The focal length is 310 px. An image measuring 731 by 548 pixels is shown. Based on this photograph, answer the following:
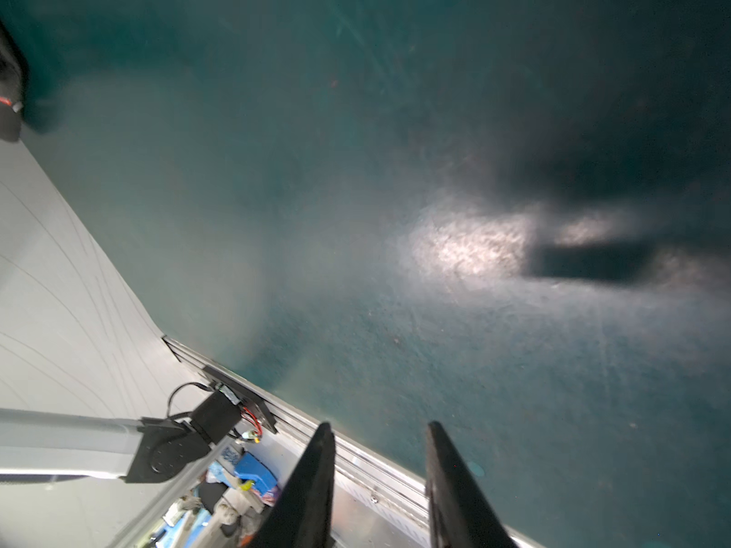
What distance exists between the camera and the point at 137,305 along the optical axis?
68.1 cm

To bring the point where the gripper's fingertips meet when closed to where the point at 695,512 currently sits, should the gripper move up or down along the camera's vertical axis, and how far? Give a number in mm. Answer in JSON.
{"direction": "down", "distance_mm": 36}

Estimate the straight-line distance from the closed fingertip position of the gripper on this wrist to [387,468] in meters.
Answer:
0.217

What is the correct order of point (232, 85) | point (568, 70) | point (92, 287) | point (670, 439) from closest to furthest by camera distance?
point (568, 70)
point (670, 439)
point (232, 85)
point (92, 287)

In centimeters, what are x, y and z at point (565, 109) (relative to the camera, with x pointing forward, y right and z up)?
(7.7, 5.2, 4.0)

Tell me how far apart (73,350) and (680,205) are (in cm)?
86.7

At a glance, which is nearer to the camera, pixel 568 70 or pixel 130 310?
pixel 568 70

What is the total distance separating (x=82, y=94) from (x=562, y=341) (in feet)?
1.272

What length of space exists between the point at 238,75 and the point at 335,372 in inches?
7.56

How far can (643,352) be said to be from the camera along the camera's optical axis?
97 mm

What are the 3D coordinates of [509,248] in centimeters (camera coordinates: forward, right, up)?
(10.6, 5.0, 0.8)

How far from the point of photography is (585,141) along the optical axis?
78mm

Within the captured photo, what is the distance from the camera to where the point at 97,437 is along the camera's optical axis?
1.229 feet

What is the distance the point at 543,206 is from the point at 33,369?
853mm

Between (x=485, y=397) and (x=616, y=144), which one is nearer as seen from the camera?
(x=616, y=144)

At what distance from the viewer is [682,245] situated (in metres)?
0.077

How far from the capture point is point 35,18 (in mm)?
243

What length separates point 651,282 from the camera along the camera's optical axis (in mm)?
86

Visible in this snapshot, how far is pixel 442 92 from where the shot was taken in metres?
0.093

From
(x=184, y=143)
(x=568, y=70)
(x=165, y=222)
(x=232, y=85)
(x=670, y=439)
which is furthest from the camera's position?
(x=165, y=222)

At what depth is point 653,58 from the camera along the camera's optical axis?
0.211 feet

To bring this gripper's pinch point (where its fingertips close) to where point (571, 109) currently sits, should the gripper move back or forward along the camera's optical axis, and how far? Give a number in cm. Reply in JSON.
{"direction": "back", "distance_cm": 1.9}

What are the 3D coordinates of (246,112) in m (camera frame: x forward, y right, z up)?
(0.151, -0.058, 0.075)

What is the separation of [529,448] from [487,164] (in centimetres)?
13.3

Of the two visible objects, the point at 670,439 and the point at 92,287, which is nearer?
the point at 670,439

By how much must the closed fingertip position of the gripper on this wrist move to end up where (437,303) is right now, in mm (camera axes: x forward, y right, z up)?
(44, 33, 35)

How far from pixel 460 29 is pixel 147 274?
0.525 meters
